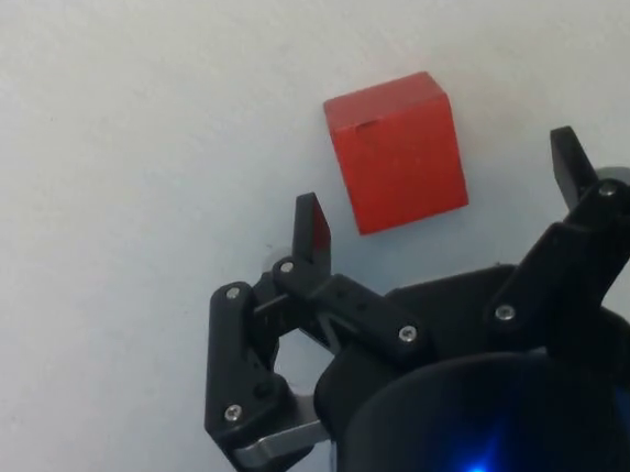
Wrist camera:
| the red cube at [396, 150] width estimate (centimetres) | 4.9 |
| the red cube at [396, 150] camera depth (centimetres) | 27.5 |
